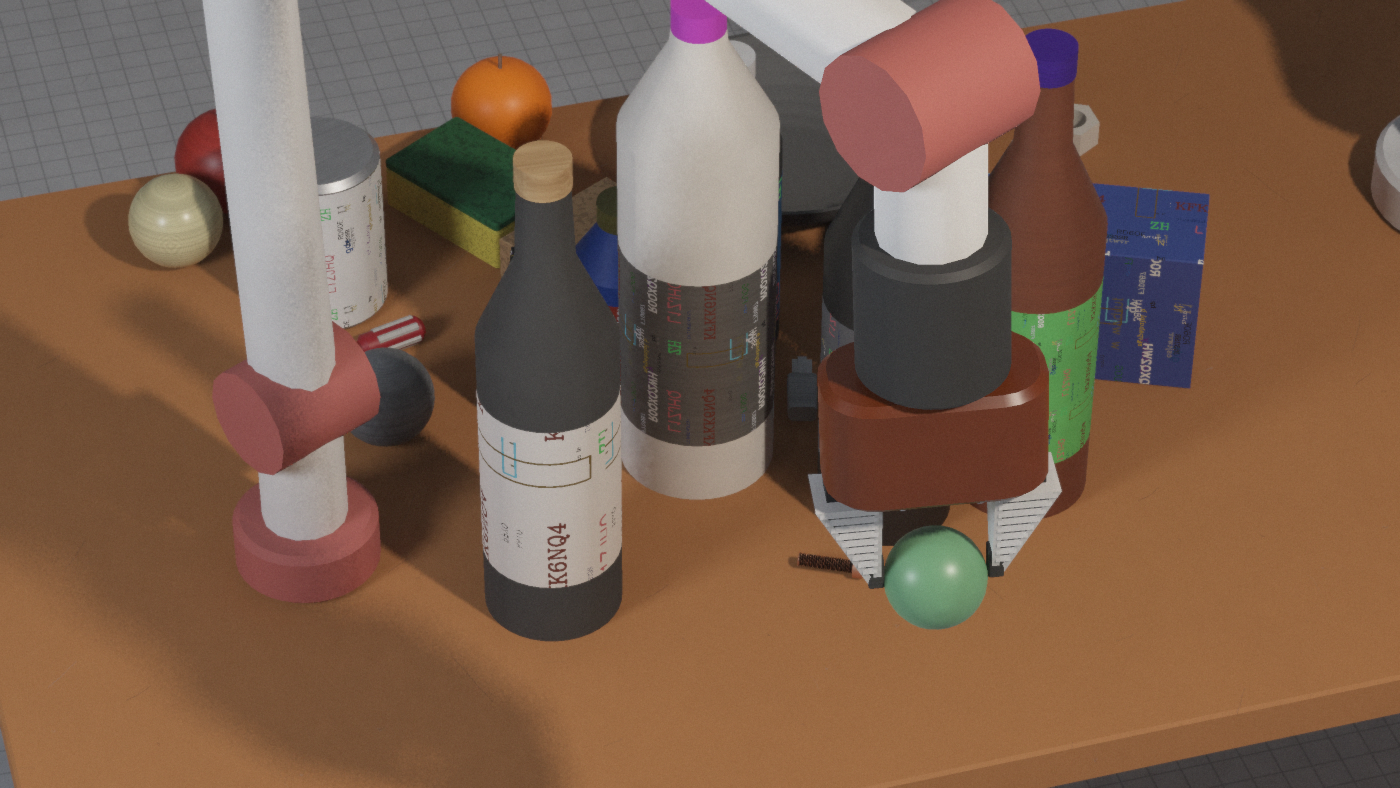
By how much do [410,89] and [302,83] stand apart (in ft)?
5.186

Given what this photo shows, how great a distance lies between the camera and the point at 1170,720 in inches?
87.36

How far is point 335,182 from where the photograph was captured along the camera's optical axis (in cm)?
239.6

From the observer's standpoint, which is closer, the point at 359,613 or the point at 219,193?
the point at 359,613

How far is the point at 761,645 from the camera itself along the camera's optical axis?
2.262 metres

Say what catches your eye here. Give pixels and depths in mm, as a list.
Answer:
- ball (935,577): 1828 mm

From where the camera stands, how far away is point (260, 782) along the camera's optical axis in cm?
218.1

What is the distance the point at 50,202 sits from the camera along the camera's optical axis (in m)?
2.560

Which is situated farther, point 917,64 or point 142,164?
point 142,164

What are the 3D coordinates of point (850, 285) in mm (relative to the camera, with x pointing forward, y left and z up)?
(2214, -80, 58)

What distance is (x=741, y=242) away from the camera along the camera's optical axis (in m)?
2.242

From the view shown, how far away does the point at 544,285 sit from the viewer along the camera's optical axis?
212.8cm

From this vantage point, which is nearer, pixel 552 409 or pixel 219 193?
pixel 552 409

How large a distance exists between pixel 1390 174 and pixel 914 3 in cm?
129.2

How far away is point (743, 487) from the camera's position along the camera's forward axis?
2.359 meters

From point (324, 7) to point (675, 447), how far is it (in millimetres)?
1532

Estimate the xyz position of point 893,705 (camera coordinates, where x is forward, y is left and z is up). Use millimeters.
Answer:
(2227, -104, -167)

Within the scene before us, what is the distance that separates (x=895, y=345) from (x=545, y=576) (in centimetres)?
53.2
